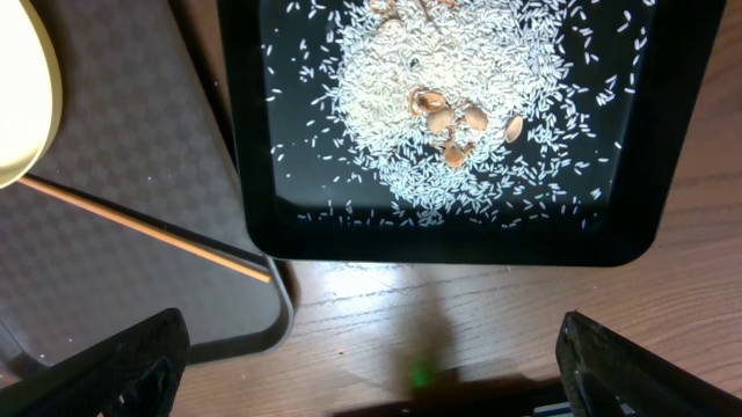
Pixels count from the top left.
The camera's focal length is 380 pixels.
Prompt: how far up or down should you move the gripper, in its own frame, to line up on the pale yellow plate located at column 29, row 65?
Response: Go 53 millimetres up.

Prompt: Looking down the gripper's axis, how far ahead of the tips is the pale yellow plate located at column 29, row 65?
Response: Around 208 millimetres to go.

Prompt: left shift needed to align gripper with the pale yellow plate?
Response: yes

